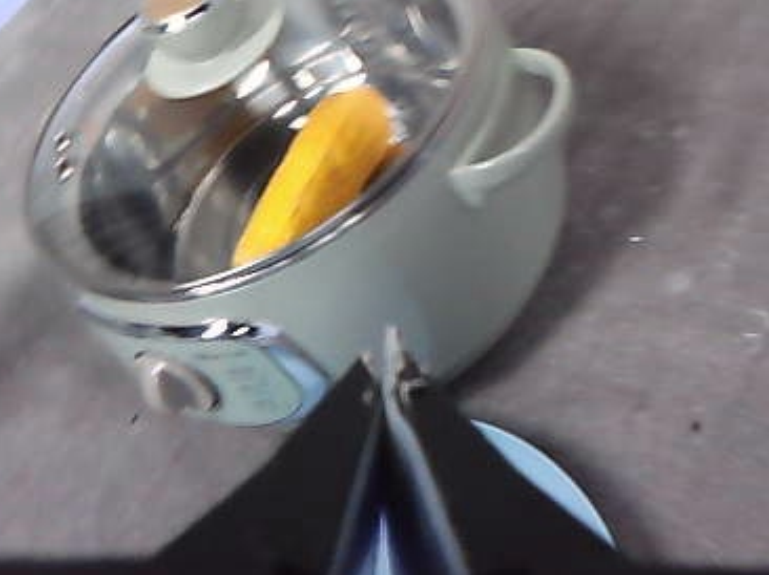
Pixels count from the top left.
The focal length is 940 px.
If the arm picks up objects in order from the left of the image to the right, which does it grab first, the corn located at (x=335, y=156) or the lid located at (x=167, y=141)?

the lid

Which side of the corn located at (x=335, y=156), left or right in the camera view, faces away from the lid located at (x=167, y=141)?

right

